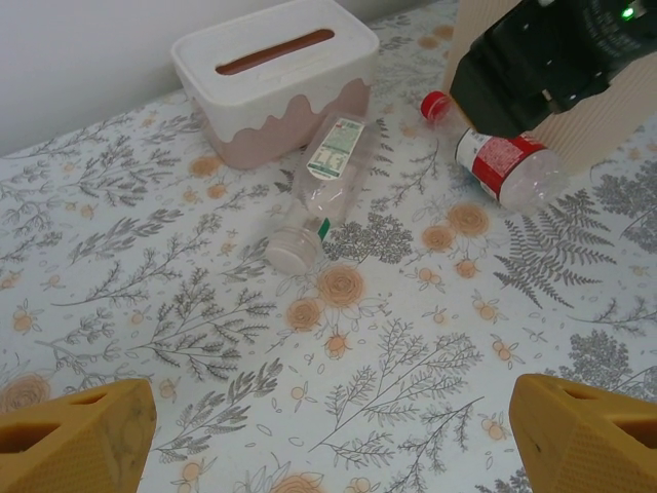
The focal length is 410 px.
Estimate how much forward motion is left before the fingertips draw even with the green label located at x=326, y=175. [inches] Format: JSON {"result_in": 11}
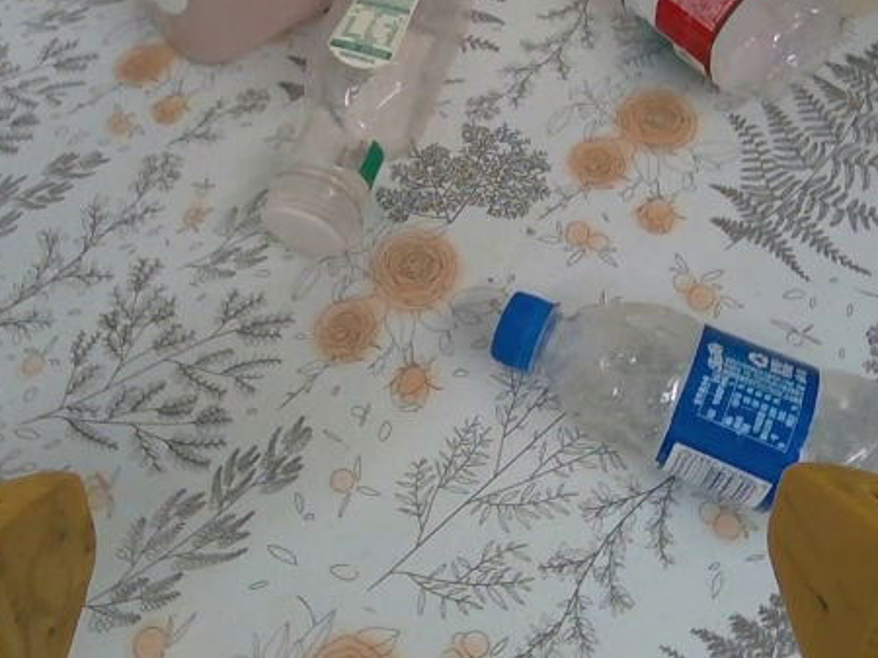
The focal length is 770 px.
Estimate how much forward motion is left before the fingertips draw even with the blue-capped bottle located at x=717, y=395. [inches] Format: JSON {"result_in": 6}
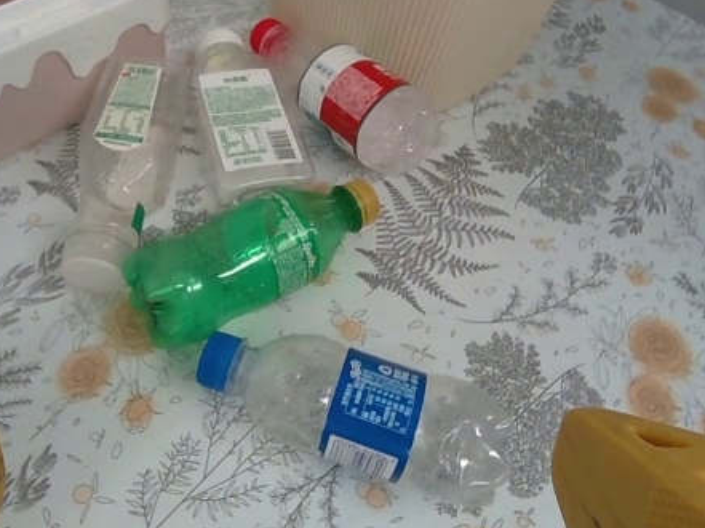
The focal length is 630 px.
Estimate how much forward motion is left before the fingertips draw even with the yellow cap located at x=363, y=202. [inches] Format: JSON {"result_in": 11}
